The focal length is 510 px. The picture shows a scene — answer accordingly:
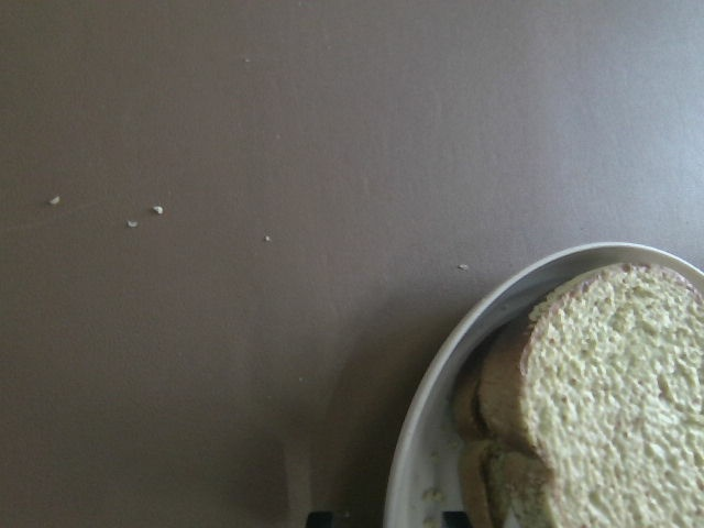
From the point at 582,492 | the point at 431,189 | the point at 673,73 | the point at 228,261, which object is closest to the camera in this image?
the point at 582,492

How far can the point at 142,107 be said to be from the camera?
16.2cm

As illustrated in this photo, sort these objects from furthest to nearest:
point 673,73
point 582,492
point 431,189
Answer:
point 673,73 → point 431,189 → point 582,492

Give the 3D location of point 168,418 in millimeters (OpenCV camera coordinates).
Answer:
(-56, 46, 155)

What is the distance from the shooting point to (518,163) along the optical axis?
0.704 feet

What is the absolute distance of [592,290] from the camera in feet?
0.558

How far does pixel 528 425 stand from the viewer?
0.146 metres

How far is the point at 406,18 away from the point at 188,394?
161 millimetres

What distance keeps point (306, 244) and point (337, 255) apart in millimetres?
12

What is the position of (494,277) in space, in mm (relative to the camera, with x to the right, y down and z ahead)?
(56, 4, 204)

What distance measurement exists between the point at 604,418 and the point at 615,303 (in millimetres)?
40

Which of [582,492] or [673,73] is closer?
[582,492]

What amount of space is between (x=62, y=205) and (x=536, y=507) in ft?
0.531

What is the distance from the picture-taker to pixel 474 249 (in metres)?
0.202

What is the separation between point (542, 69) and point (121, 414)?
21.4 centimetres

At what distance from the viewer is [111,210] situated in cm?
15.5

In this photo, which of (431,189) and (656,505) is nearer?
(656,505)

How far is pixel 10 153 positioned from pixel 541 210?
19.2 cm

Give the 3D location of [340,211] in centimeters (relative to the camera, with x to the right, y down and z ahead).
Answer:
(-0.4, -2.0, 18.3)

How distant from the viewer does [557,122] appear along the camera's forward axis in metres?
0.225

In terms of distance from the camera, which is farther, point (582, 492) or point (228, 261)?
point (228, 261)

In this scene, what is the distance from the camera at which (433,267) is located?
0.194 metres

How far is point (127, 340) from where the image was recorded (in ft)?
0.503
